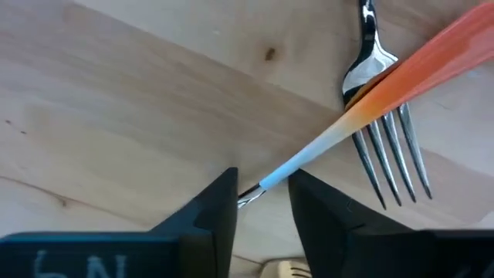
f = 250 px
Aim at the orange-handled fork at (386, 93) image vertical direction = up
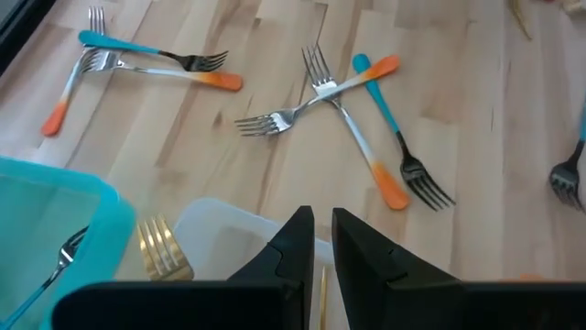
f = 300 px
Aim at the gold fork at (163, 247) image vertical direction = down
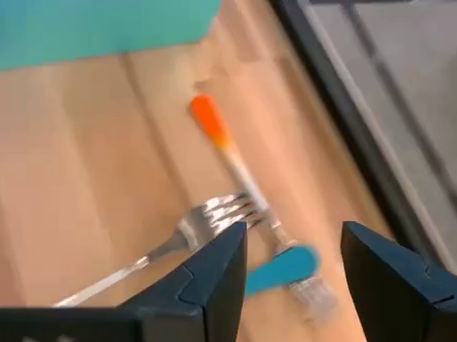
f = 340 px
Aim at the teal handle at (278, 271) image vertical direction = down
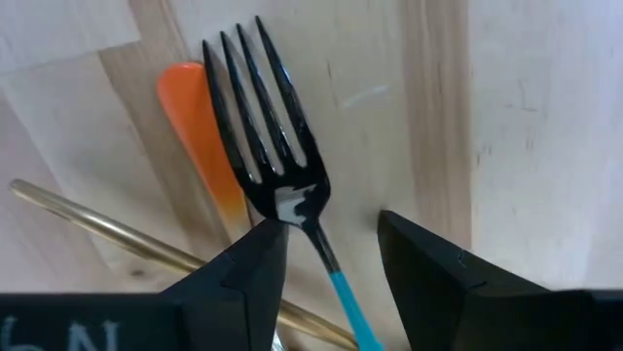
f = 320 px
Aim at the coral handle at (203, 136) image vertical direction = up
